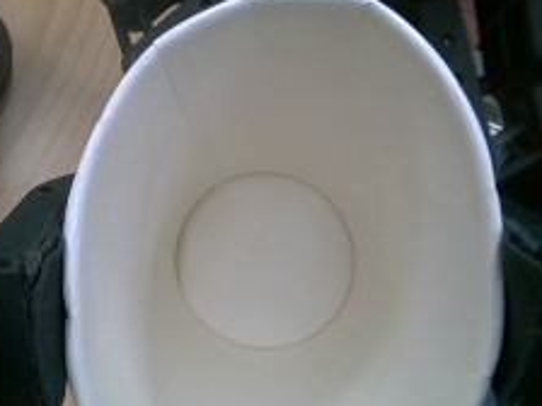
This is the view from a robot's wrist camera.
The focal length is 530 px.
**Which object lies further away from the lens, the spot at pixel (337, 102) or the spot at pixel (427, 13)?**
It's the spot at pixel (427, 13).

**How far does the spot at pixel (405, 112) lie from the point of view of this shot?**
It's 91 millimetres away.

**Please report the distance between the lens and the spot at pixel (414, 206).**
It's roughly 97 millimetres from the lens.

